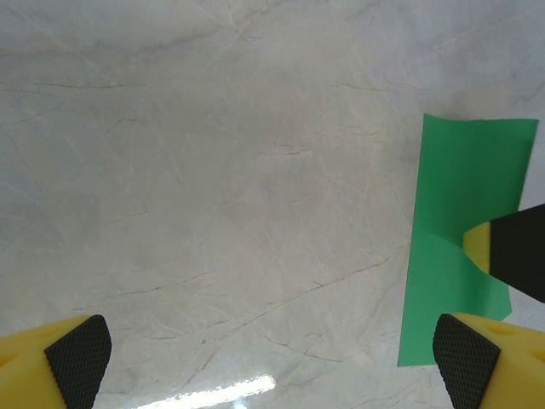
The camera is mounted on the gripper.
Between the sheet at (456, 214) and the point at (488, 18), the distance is 19.9 cm.
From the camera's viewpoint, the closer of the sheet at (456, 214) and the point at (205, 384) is the point at (205, 384).
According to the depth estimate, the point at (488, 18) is 31.8 cm from the camera.
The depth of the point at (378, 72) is 23.3 cm.
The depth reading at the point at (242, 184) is 17.5 cm.
